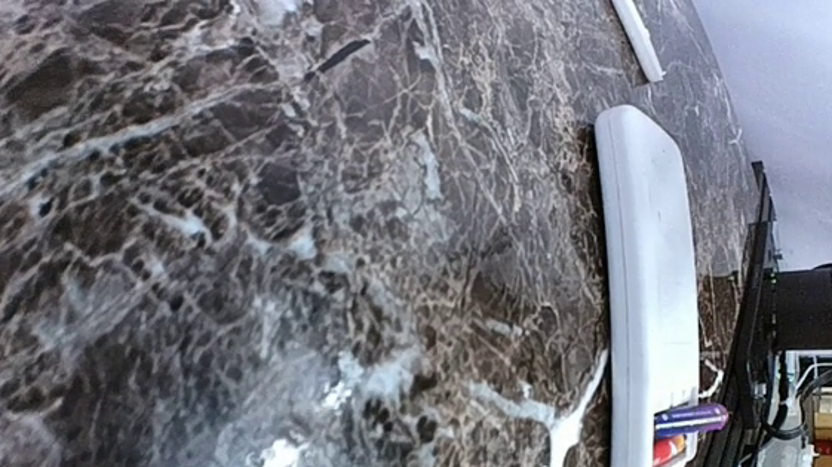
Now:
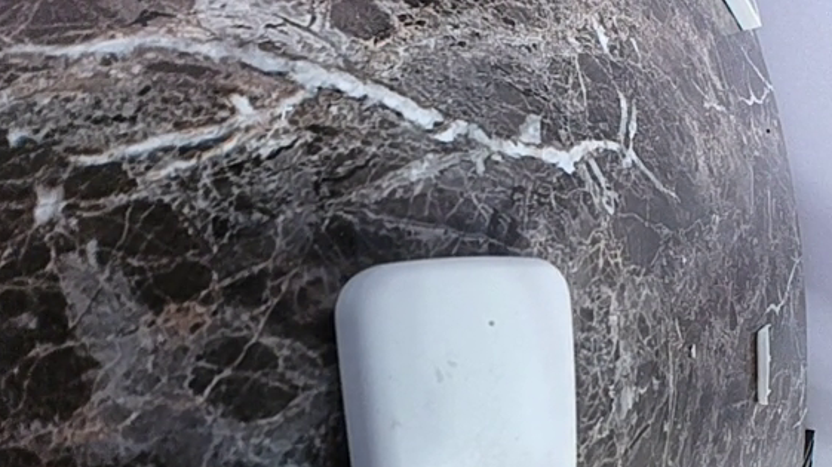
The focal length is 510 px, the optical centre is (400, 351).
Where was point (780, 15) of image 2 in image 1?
out of view
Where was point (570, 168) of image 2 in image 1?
out of view
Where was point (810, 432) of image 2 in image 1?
[757, 163]
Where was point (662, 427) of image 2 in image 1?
[412, 51]
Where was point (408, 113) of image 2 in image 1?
out of view
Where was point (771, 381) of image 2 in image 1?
[665, 66]
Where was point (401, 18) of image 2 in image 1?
out of view
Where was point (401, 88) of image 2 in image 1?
out of view
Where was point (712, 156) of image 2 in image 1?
out of view
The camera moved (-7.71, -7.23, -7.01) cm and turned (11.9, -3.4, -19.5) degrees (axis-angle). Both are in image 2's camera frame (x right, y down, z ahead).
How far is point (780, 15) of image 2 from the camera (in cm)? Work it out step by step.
Match in image 1: out of view, so can't triangulate
Depth: about 36.1 cm
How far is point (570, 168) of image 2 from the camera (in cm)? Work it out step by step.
Match in image 1: out of view, so can't triangulate
Depth: about 14.3 cm
